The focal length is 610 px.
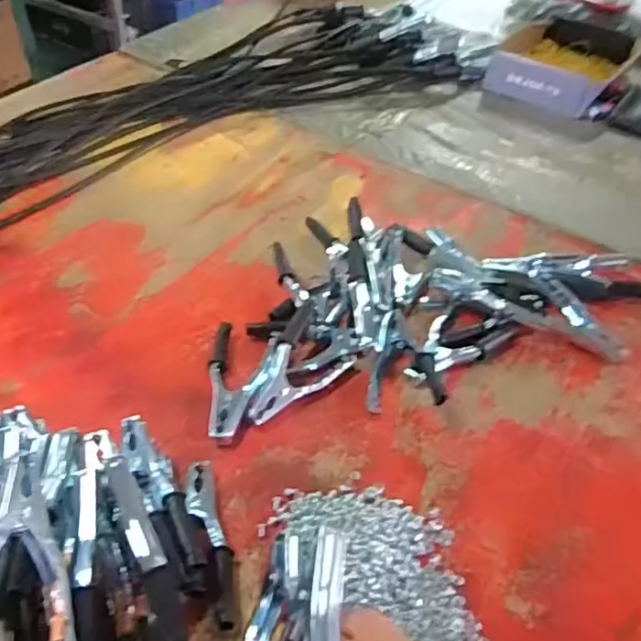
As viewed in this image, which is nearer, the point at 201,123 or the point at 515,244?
the point at 515,244

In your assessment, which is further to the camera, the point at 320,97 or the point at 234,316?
the point at 320,97

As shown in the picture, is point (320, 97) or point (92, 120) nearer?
point (92, 120)

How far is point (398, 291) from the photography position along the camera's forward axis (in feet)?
2.542

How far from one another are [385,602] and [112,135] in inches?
33.59

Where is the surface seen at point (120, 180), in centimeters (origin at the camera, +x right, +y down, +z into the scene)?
(-32.0, -22.2, 93.5)

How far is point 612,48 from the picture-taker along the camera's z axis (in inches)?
49.72

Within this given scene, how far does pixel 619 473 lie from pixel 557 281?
26.1cm

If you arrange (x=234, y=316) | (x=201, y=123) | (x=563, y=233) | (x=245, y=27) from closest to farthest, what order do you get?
(x=234, y=316) < (x=563, y=233) < (x=201, y=123) < (x=245, y=27)

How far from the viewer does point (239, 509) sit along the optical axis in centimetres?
56.2

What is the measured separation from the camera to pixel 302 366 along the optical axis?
0.683m

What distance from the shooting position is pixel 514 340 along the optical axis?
737mm

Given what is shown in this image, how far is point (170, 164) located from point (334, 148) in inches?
10.88

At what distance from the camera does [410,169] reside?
99.3 centimetres

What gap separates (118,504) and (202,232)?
0.481 meters

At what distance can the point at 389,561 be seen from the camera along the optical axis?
52.9 centimetres

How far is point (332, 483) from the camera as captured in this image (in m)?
0.592

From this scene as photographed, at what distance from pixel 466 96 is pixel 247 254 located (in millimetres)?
607

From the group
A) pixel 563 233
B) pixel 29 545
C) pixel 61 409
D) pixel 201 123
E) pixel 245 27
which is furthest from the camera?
pixel 245 27

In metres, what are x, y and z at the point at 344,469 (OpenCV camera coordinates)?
(0.021, 0.145, 0.603)

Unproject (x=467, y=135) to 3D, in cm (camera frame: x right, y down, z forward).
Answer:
(24.8, -32.0, 108.8)

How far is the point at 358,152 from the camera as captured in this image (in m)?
1.026

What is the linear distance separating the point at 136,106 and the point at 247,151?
0.781 feet
